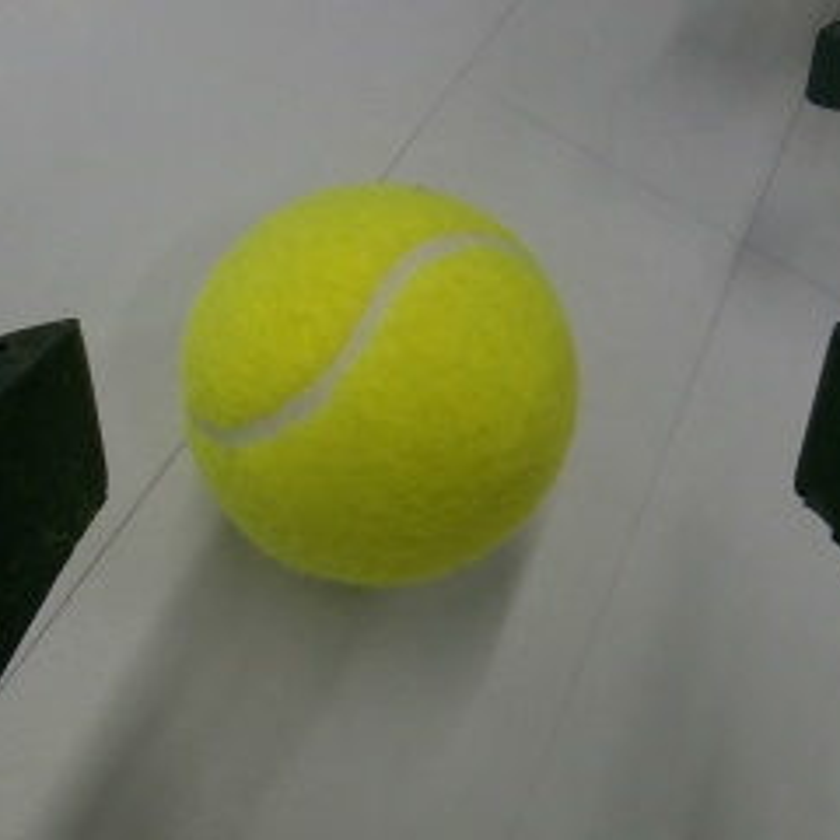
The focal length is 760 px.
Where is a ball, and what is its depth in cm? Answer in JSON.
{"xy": [383, 379], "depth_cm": 10.0}
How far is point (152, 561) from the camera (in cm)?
14.4
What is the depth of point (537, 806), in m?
0.142
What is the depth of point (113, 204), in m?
0.172
